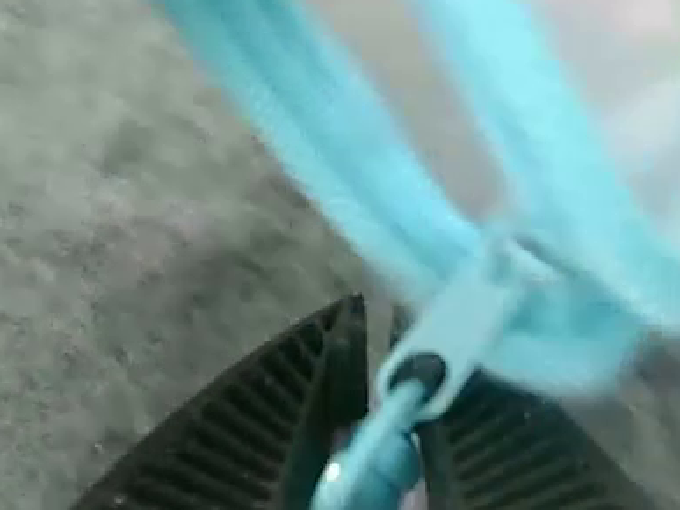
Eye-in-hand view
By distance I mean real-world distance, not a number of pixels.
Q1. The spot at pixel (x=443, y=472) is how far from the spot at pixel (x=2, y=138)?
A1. ~6.5 in

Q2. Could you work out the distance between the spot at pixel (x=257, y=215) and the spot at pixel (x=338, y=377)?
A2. ~3.7 in

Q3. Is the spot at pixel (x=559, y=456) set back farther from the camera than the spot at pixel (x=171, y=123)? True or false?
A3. false

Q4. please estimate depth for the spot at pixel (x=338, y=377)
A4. ~4.7 in

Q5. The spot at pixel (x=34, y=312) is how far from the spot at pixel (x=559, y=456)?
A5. ~5.7 in

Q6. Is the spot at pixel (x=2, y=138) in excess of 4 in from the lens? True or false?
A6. true

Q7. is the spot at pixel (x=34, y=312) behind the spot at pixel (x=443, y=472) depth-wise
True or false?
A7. true

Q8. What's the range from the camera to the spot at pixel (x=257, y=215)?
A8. ~8.1 in

